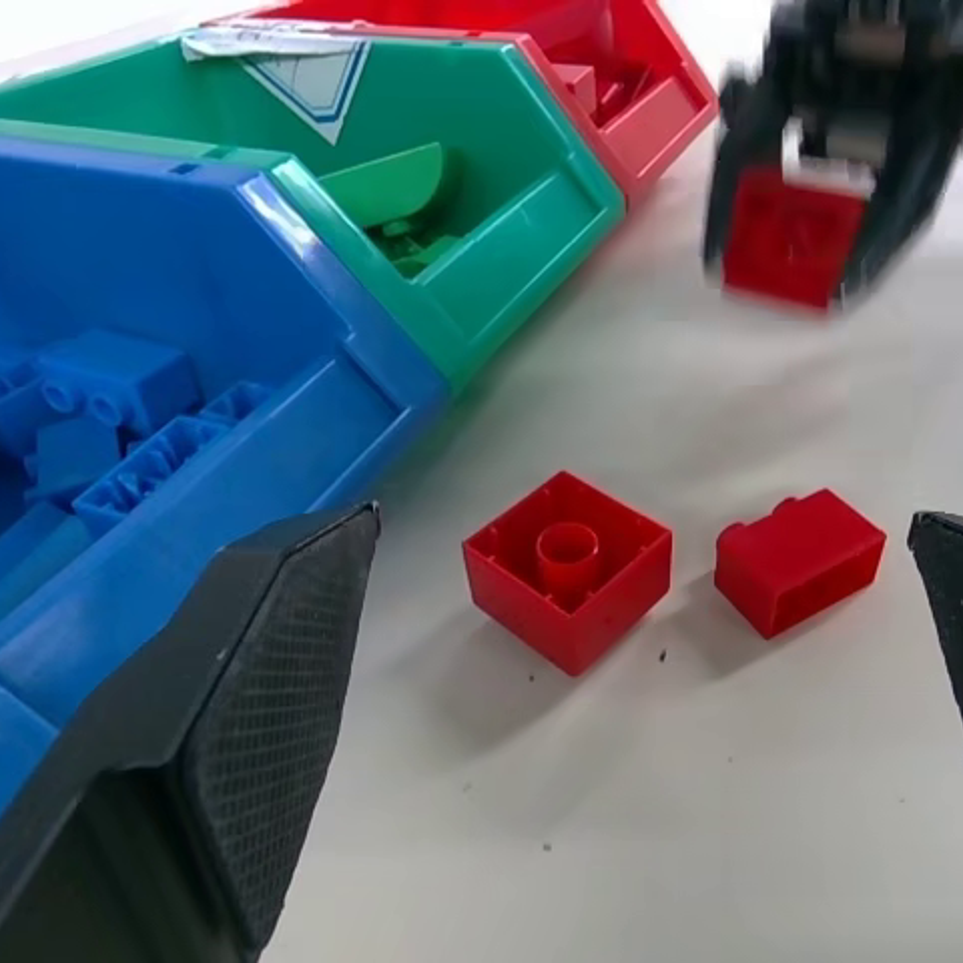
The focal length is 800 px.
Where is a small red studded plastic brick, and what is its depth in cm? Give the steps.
Location: (785, 566)
Opposite edges: (726, 595), (866, 521)
Size in pixels = sqrt((866 - 726)^2 + (595 - 521)^2) = 158 px
True size: about 3.5 cm
Depth = focal length * true size / size in pixels = 800 * 3.5 / 158 = 17.7 cm
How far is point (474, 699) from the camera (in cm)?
16.7
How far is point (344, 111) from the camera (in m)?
0.298
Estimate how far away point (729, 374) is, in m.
0.247
